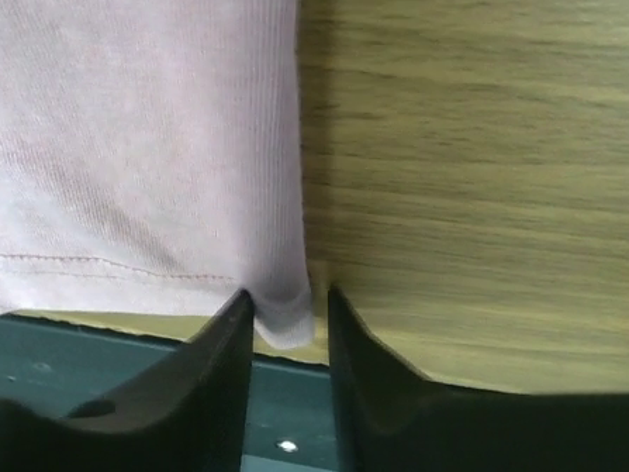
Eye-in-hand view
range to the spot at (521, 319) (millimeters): 140
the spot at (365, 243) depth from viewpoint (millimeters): 125
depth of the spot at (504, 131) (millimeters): 92
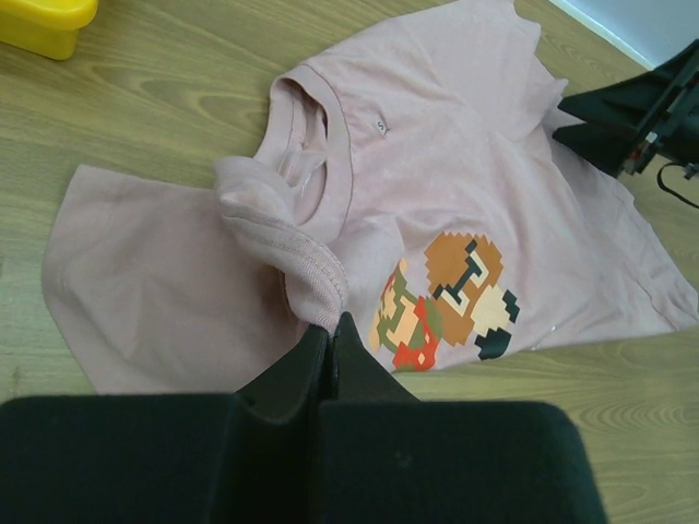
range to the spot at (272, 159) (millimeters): 300
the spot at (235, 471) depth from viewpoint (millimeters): 39
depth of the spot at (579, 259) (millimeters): 459
